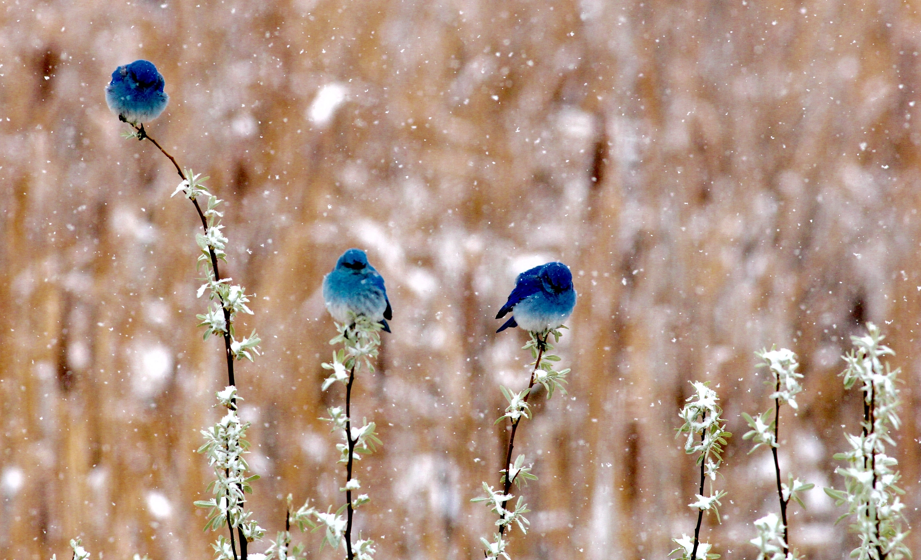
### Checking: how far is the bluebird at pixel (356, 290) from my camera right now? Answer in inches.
42.9 in

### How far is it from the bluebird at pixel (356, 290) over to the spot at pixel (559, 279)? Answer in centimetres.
34.1 cm

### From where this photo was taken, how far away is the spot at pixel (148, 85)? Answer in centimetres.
130.0 cm

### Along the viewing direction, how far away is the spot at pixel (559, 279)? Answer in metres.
1.256 m

